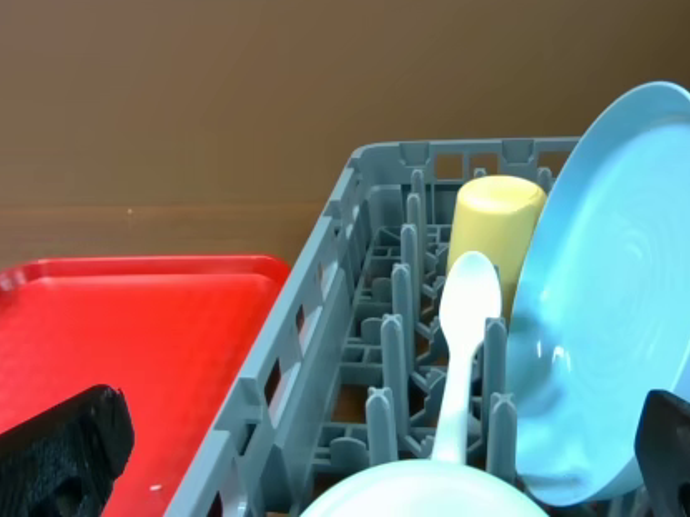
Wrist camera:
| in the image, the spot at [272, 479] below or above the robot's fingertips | below |
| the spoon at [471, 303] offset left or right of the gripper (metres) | right 0.047 |
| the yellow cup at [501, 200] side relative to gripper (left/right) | right |
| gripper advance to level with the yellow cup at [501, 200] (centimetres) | 22.7 |
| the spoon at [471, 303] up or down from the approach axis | down |
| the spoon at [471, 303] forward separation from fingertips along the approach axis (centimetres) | 16.7 |
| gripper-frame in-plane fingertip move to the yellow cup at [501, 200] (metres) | right 0.072; down 0.055 |
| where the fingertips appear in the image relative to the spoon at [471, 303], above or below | below |
